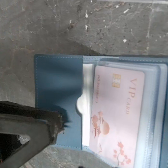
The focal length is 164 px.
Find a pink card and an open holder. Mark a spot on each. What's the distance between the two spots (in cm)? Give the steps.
Pink card: pixel (117, 112), depth ≈ 15.5 cm
Open holder: pixel (57, 82), depth ≈ 18.6 cm
Difference in the image plane ≈ 7.1 cm
Depth difference = 18.6 - 15.5 = 3.1 cm
Total distance = √(difference in the image plane² + depth difference²) = √(7.1² + 3.1²) = 7.7 cm
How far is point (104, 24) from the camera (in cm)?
17.3
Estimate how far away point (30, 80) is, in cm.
27.9
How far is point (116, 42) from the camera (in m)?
0.165
